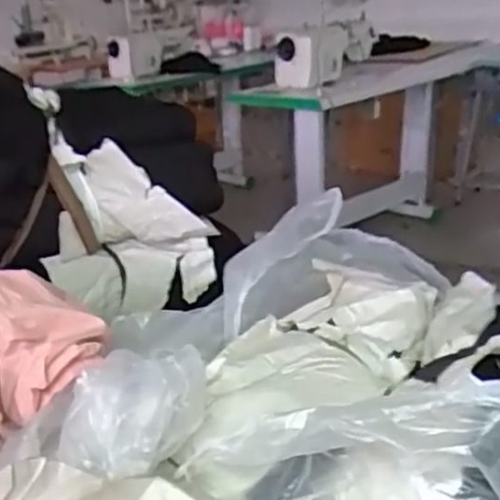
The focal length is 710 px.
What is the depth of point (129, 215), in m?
0.923
